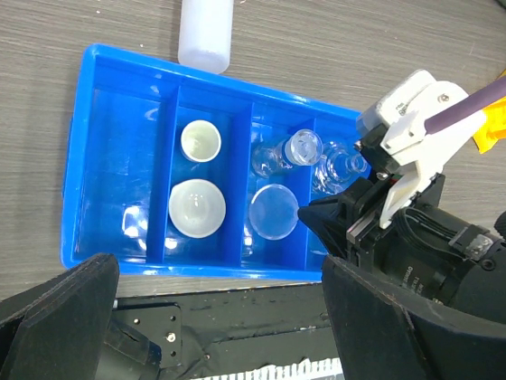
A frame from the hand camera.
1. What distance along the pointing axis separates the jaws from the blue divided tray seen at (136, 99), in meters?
0.276 meters along the approach axis.
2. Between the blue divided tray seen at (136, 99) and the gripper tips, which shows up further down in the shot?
In the shot, the gripper tips appear further down.
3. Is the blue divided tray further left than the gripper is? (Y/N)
Y
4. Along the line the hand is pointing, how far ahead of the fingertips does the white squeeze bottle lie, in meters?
0.325 meters forward.
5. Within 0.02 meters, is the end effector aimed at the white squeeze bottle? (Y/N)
N
